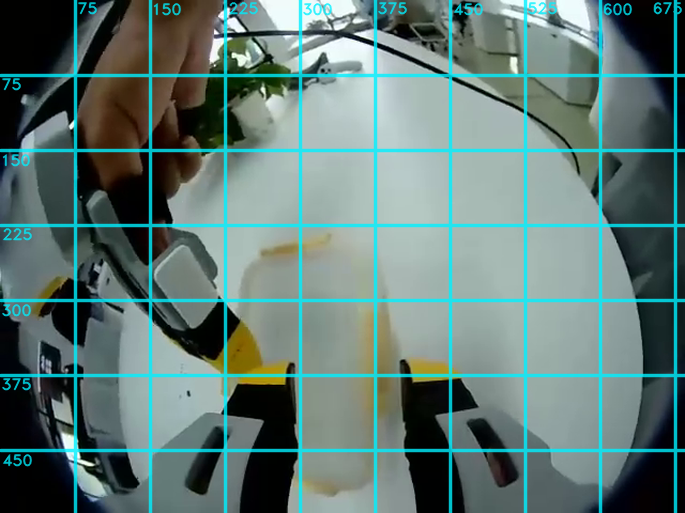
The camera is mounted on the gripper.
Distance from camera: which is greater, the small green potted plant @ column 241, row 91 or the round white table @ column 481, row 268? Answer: small green potted plant
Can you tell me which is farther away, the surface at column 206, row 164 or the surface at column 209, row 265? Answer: surface at column 206, row 164
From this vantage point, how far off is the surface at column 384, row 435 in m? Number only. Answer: 0.144
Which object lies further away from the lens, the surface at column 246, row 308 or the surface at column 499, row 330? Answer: surface at column 246, row 308
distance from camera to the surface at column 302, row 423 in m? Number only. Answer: 0.171
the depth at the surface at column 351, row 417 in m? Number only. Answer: 0.161
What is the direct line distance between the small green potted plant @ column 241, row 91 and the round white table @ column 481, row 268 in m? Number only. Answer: 0.543
